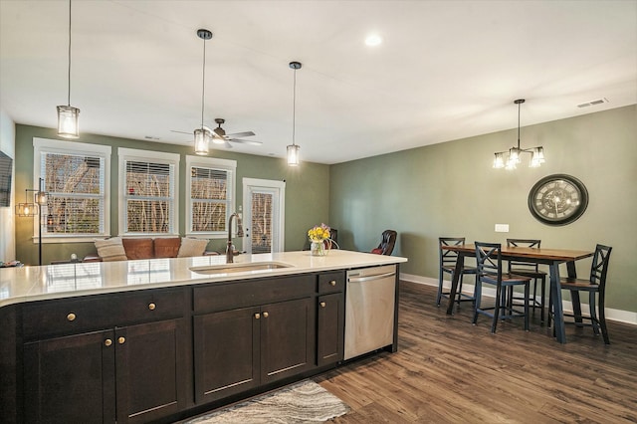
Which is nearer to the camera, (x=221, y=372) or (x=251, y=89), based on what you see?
(x=221, y=372)

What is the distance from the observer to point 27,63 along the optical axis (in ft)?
10.6

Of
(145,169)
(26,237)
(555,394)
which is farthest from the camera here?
(145,169)

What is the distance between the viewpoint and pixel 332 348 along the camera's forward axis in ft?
9.05

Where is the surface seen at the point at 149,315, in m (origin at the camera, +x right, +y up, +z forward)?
(-0.99, -0.60, 1.93)

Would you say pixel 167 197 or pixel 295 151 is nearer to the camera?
pixel 295 151

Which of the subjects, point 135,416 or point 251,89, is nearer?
point 135,416

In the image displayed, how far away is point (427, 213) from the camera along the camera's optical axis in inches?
261

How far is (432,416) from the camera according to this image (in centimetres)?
219

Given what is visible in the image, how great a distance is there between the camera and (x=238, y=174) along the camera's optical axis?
7613mm

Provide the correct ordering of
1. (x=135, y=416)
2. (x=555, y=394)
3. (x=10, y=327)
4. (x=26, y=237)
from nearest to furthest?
(x=10, y=327)
(x=135, y=416)
(x=555, y=394)
(x=26, y=237)

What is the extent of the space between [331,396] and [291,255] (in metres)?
1.38

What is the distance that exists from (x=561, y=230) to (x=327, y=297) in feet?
13.5

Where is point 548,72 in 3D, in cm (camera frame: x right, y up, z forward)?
(233, 141, 333)

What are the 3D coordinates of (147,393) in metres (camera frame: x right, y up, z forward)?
(-0.99, -1.06, 1.92)

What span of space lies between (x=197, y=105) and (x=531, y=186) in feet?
16.8

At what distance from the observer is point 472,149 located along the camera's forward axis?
593cm

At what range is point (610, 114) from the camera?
440cm

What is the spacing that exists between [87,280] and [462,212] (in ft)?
18.9

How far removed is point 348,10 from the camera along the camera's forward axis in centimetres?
238

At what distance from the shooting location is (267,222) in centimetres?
816

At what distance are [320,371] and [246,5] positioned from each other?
2884mm

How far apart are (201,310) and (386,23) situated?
2.47m
